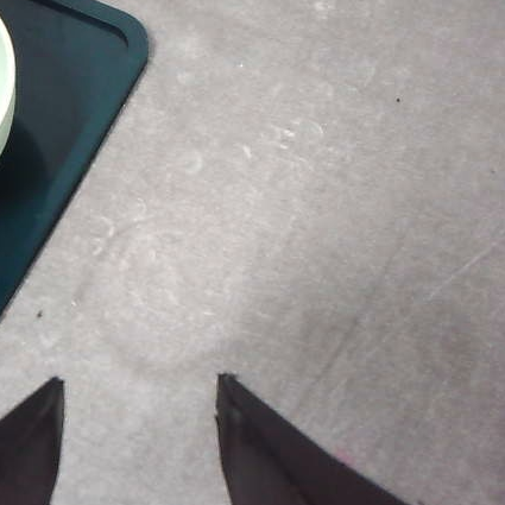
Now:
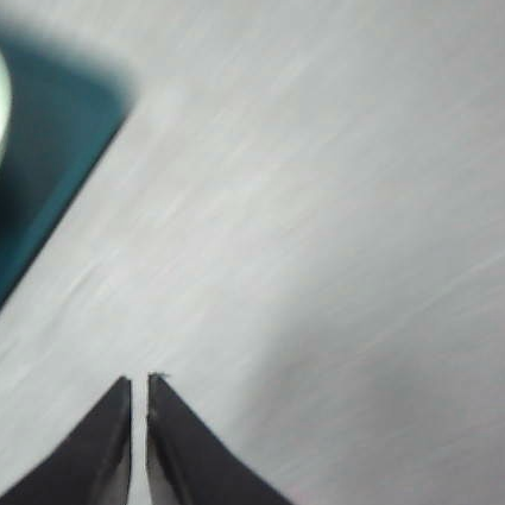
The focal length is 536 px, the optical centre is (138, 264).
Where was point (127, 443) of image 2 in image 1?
on the gripper
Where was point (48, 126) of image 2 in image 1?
[64, 74]
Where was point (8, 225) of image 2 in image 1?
[28, 185]
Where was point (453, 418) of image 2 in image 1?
out of view
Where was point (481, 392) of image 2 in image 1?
out of view
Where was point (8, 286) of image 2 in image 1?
[32, 251]
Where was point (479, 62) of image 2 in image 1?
out of view
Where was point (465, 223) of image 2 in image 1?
out of view
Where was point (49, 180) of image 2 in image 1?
[68, 134]
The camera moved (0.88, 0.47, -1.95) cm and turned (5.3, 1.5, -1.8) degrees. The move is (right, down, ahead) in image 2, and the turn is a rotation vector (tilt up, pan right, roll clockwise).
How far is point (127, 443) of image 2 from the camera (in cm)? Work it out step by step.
Match in image 1: it moves with the camera, so can't triangulate
Depth by eye ≈ 10.3 cm
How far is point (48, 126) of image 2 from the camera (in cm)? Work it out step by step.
Match in image 1: (64, 74)
Lens distortion: small
Without the rotation = (64, 74) rotated by (-5.3, -1.5, 1.8) degrees = (57, 125)
Parallax in x = 57 - 48 = 9 px, too small to triangulate
Depth by eye ≈ 35.2 cm
